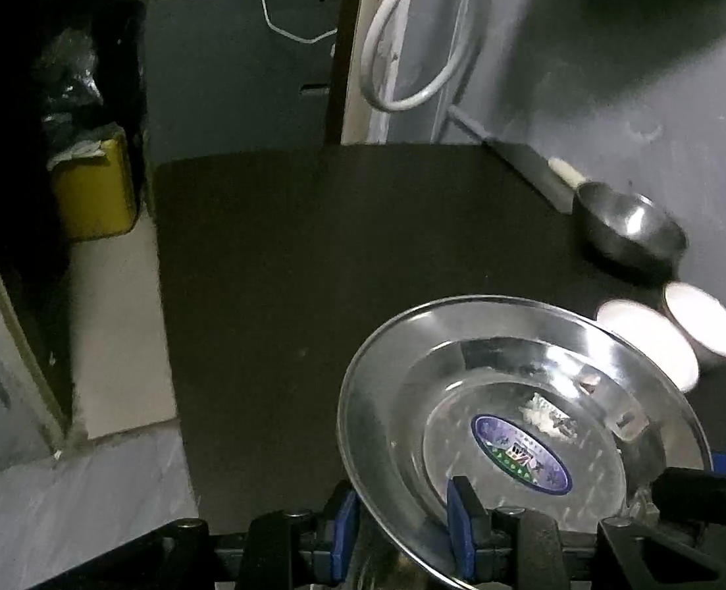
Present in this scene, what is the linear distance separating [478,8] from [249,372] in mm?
681

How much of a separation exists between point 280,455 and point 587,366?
0.531 ft

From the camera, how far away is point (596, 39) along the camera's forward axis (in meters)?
0.49

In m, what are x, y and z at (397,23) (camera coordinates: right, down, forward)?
(0.046, -0.450, 0.719)

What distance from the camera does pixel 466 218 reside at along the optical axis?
0.47 meters

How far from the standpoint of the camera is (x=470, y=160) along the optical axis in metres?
0.58

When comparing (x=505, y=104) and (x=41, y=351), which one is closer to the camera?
(x=505, y=104)

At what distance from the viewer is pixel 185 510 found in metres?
0.94

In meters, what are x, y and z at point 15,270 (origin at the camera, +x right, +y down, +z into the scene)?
(-0.733, -0.082, 0.848)

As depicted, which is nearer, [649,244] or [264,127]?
[649,244]

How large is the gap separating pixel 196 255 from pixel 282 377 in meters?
0.14

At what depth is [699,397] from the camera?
12.59 inches

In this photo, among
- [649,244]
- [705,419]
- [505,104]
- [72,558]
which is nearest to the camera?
[705,419]

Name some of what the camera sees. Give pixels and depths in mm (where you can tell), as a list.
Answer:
- steel bowl (629,228)
- yellow container (96,189): 1479 mm
- dark table (300,314): 335 mm
- white cable (384,17)

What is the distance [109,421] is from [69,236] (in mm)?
826

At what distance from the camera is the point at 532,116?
0.63 meters

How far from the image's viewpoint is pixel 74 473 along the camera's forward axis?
95.9cm

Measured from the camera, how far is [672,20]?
388 mm
